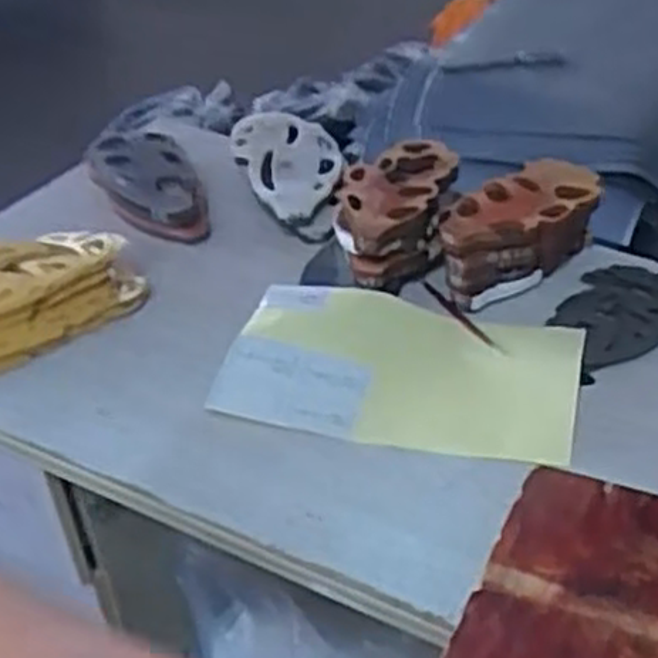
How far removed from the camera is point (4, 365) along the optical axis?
43.12 inches

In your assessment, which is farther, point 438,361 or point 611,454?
point 438,361

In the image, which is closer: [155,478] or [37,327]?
[155,478]

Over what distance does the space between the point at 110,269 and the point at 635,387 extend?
57.3 cm

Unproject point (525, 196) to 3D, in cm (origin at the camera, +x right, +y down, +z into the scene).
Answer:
(21.9, -14.7, 111.7)

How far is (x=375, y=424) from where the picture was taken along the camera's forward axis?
1061 mm

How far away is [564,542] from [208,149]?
88.9cm

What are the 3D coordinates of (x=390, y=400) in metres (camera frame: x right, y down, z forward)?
(0.066, 0.074, 1.061)

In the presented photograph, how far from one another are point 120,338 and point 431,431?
0.351m

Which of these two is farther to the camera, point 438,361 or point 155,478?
point 438,361

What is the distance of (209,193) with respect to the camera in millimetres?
1317

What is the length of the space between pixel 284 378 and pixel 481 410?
0.201 meters

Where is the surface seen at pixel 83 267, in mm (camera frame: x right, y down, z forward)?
(-249, -62, 1116)

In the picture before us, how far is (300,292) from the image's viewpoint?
1.118 meters

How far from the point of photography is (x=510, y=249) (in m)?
1.067

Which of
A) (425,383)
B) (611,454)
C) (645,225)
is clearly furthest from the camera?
(645,225)

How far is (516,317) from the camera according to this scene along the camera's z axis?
111.6cm

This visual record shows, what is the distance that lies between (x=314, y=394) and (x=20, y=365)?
0.997 ft

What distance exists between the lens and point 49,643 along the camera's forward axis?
1.128 ft

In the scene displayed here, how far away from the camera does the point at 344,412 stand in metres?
1.002

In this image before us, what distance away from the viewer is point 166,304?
118.4cm

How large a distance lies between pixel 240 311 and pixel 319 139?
0.317 meters

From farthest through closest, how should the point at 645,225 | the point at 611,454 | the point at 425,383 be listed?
the point at 645,225, the point at 425,383, the point at 611,454
